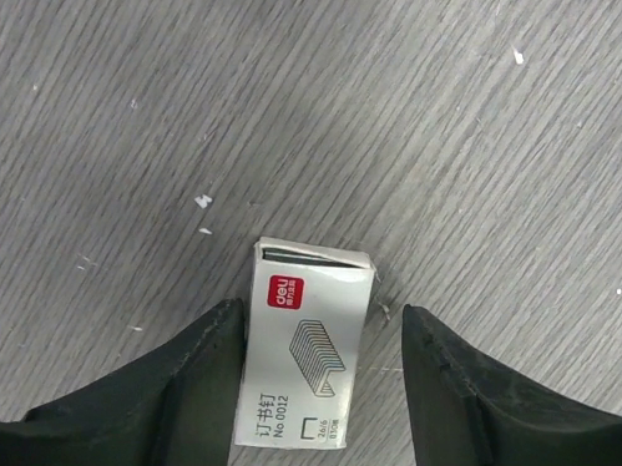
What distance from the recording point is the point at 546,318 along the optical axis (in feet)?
0.527

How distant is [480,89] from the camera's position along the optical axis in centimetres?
14.2

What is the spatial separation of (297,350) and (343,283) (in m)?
0.022

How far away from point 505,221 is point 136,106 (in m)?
0.104

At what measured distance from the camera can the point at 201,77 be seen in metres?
0.136

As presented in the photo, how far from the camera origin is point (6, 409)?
6.10 inches

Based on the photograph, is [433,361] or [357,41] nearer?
[433,361]

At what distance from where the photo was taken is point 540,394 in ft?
0.267

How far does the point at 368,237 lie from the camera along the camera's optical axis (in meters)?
0.150

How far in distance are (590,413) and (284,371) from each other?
0.269 feet

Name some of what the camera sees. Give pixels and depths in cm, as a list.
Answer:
- table (575,120): 14.6 cm

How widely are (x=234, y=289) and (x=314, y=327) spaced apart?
0.027 metres

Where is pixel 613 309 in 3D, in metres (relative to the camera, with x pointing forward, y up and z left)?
(0.162, -0.024, -0.094)

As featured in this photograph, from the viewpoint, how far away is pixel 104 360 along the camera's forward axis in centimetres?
15.3

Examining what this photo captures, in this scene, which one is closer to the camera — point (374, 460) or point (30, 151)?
point (30, 151)

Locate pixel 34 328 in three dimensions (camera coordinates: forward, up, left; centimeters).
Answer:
(14.9, -2.6, 7.6)

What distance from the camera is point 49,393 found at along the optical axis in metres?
0.155
